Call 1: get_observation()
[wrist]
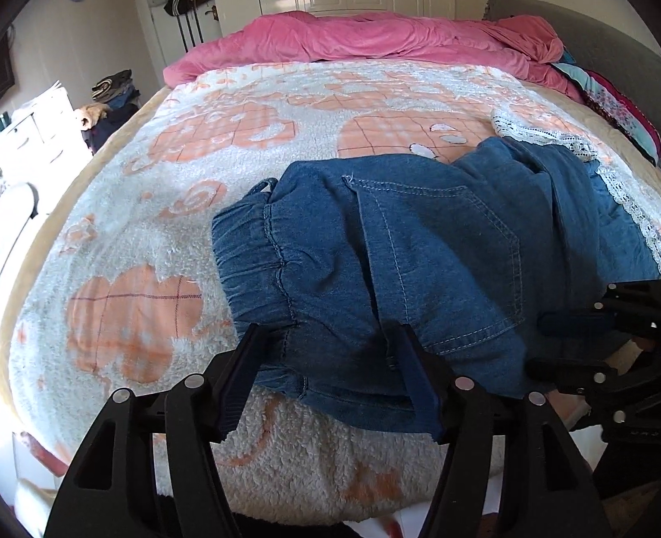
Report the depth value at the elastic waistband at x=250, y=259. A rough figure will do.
12 centimetres
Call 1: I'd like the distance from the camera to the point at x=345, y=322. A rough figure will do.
11 centimetres
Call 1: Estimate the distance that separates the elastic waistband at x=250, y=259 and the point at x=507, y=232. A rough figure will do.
16 centimetres
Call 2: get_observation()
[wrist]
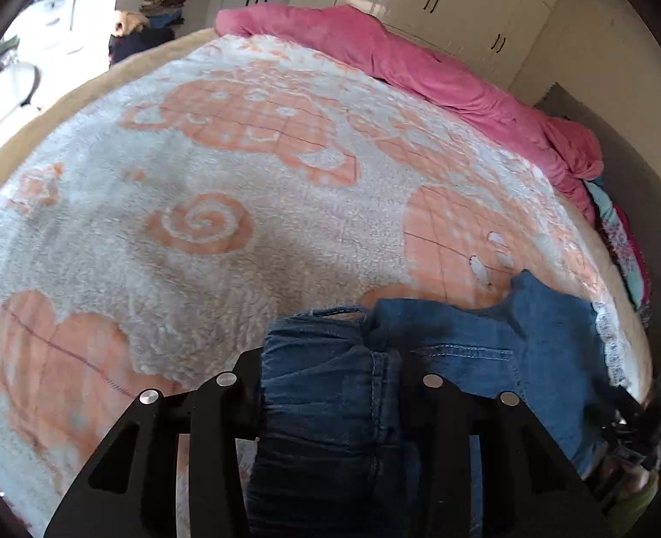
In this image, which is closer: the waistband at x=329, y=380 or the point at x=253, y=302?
the waistband at x=329, y=380
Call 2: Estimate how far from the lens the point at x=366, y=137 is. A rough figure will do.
29 centimetres
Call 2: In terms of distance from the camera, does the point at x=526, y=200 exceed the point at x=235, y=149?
yes
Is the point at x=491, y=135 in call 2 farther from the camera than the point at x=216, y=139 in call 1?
yes
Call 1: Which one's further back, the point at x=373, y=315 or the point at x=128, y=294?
the point at x=128, y=294
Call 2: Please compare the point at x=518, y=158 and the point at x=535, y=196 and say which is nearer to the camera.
the point at x=535, y=196
